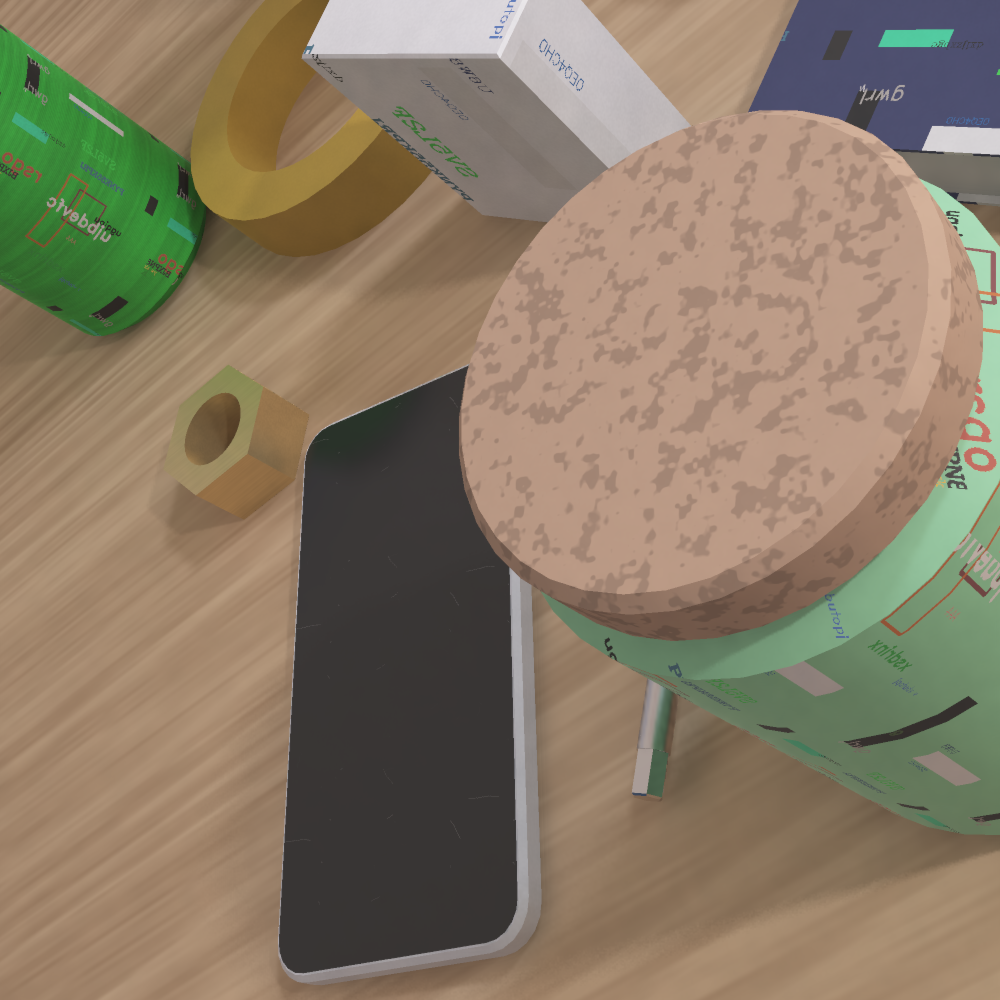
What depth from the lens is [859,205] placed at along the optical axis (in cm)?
17.6

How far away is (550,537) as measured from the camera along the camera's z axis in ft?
0.611

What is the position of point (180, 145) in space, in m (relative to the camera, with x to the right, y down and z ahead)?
(-0.125, -0.139, 0.550)

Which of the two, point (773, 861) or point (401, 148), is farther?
point (401, 148)

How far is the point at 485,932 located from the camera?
314 mm

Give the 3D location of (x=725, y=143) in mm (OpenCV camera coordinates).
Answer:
(31, -49, 195)

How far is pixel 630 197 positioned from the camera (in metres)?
0.202

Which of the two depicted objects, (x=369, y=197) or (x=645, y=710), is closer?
(x=645, y=710)

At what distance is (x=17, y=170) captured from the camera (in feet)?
1.488

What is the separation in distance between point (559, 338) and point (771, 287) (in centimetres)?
3.3

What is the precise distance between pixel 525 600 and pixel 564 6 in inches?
5.58

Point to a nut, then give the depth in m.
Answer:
(252, 449), 0.415 m

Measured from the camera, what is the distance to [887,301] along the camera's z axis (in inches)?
6.63

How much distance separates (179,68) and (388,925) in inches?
15.14

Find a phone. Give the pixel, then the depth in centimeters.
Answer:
[406,710], 35.4 centimeters

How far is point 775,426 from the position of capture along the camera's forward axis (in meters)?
0.171

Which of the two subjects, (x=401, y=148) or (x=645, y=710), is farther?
(x=401, y=148)

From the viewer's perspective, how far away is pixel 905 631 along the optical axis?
0.589ft

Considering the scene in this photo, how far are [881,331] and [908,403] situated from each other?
0.010m
